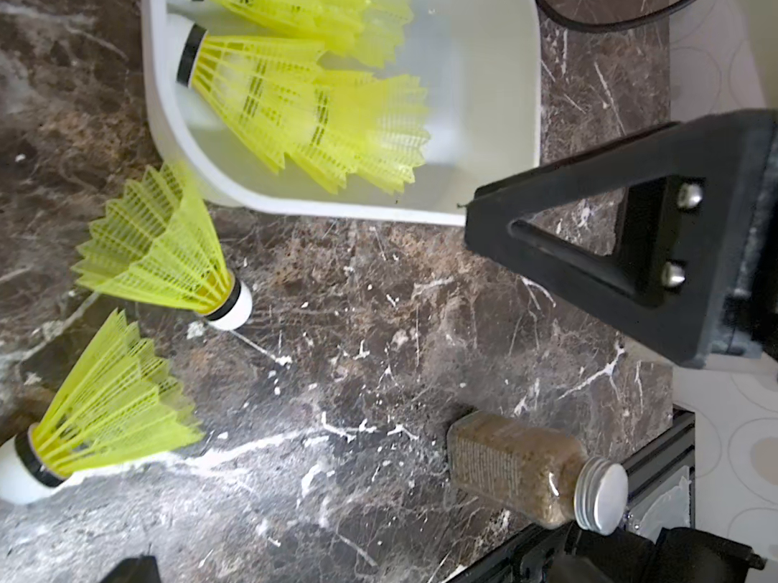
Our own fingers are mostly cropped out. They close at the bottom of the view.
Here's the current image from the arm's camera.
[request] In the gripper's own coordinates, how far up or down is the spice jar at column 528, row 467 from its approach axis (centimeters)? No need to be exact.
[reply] down 14
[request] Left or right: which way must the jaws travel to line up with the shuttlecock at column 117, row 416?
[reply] left
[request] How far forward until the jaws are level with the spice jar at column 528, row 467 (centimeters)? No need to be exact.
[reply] 18
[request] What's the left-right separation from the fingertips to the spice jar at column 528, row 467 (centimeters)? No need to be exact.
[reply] right 12
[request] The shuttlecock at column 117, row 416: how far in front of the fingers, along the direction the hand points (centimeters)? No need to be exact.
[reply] 9
